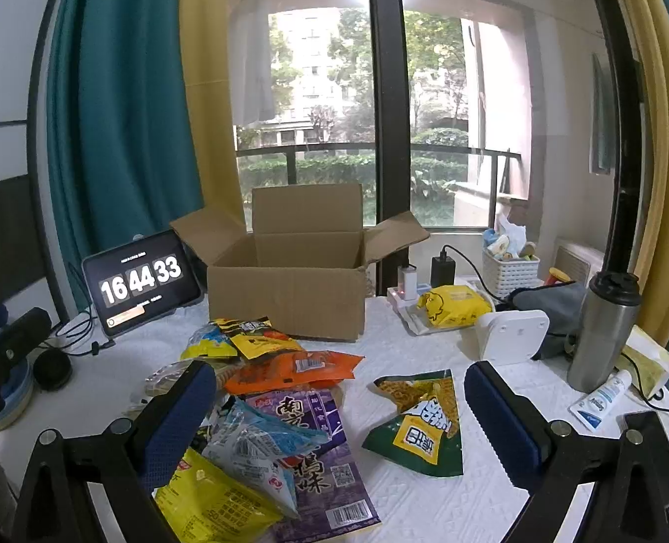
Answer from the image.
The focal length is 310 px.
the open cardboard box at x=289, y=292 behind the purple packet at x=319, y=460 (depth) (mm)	221
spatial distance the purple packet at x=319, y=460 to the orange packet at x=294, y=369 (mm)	105
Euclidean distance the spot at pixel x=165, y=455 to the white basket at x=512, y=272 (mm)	581
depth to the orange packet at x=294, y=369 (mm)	320
